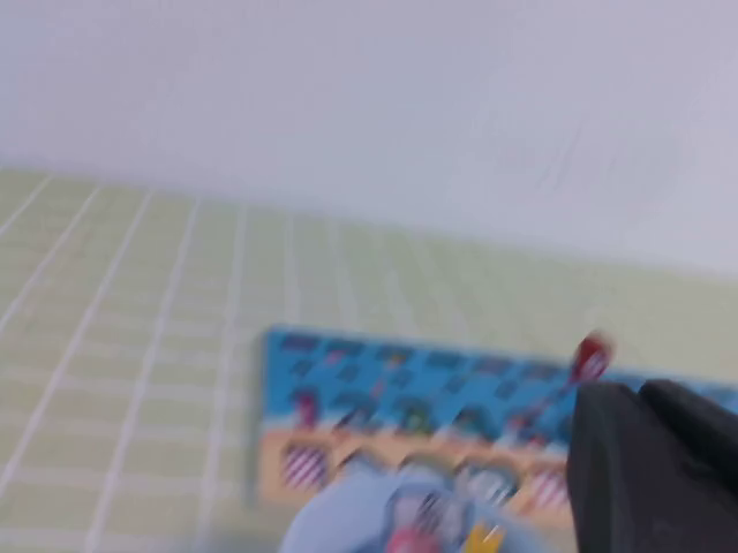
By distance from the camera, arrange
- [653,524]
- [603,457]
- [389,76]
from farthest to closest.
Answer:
[389,76], [603,457], [653,524]

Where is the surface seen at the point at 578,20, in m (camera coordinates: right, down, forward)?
(0.193, -0.246, 0.661)

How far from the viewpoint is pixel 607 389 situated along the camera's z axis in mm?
110

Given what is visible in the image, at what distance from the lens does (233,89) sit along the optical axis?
650 millimetres

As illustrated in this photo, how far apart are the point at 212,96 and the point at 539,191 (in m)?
0.34

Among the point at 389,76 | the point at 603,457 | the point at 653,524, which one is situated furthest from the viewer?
the point at 389,76

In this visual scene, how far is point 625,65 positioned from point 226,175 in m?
0.40

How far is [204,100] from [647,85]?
0.43 m

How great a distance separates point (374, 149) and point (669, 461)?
0.63 meters

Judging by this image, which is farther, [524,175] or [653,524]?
[524,175]

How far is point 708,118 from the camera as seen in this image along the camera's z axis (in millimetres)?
729

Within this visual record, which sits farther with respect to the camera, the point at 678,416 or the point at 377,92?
the point at 377,92

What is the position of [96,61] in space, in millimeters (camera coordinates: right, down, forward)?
(-245, -198, 629)

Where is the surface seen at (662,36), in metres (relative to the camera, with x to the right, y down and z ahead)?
(0.280, -0.239, 0.682)

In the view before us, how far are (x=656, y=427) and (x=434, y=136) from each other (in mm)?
622

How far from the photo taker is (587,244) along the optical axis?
770 millimetres

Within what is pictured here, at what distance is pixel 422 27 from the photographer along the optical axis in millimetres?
640

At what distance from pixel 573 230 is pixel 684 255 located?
0.14 m

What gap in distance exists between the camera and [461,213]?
73.5cm

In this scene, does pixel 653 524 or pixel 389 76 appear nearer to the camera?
pixel 653 524

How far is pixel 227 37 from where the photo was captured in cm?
62.8

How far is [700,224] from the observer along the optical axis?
787mm

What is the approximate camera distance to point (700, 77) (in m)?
0.71
